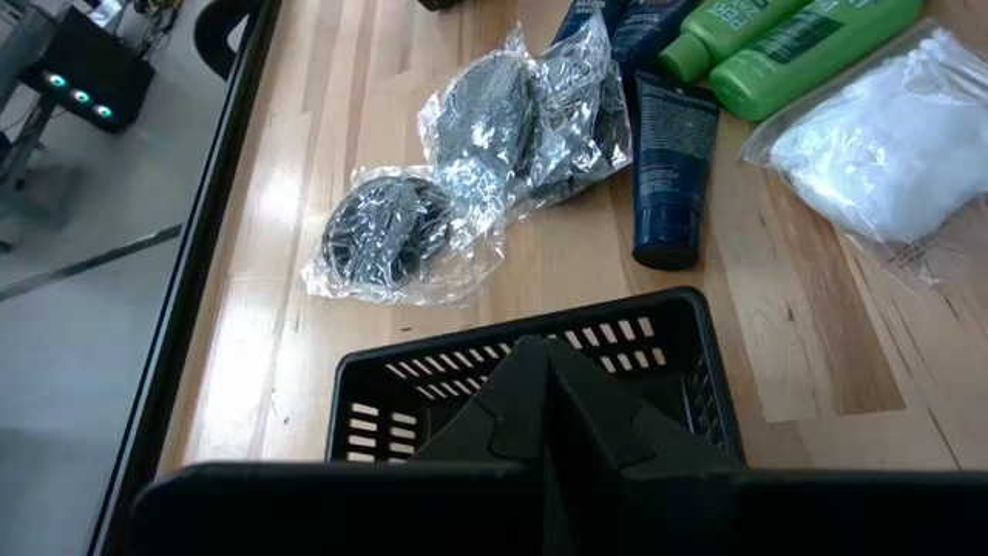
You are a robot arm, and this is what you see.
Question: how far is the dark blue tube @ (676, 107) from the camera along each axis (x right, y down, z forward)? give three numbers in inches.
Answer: (3.4, -3.3, 9.4)

